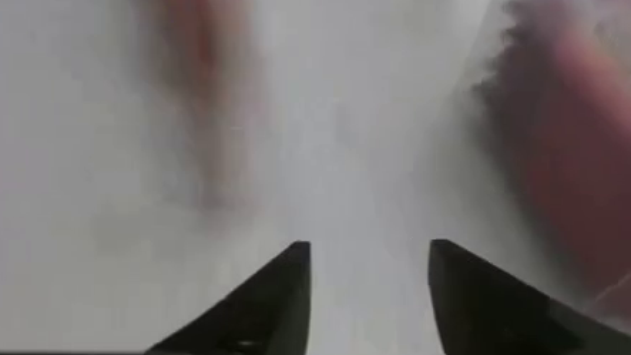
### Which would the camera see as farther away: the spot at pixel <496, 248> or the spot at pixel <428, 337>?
the spot at pixel <496, 248>

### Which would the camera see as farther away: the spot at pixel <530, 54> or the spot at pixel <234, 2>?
the spot at pixel <234, 2>

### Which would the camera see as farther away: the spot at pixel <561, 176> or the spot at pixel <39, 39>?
the spot at pixel <39, 39>

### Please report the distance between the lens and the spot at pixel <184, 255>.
22.1 cm

